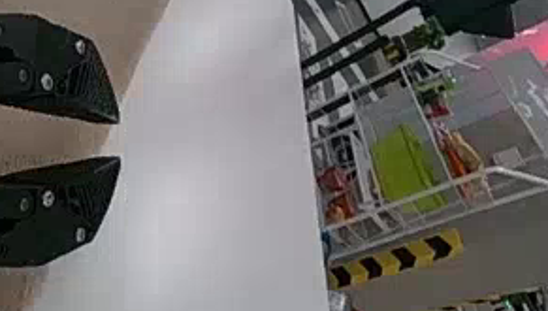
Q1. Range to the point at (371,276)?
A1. Approximately 232.0 cm.

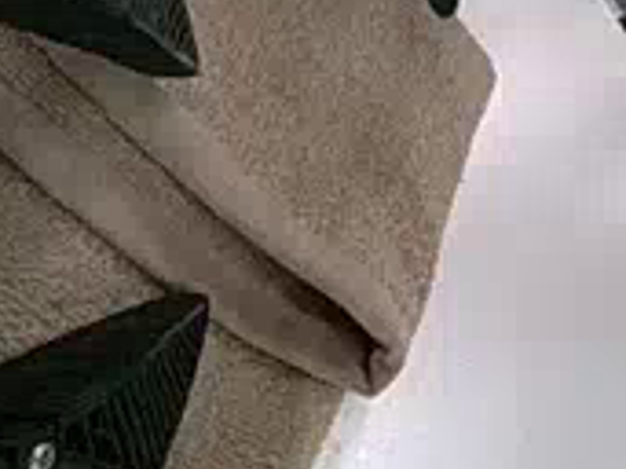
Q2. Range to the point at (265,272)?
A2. Approximately 21.8 cm.

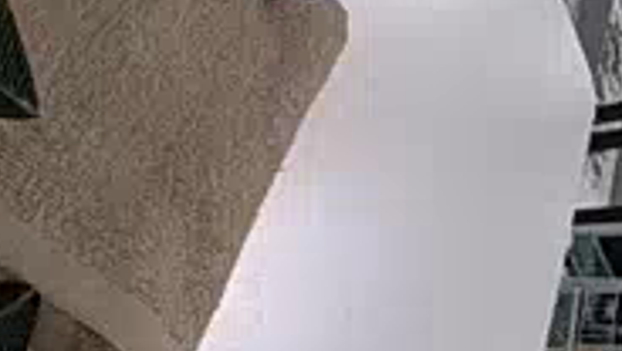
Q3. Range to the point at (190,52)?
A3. Approximately 25.9 cm.

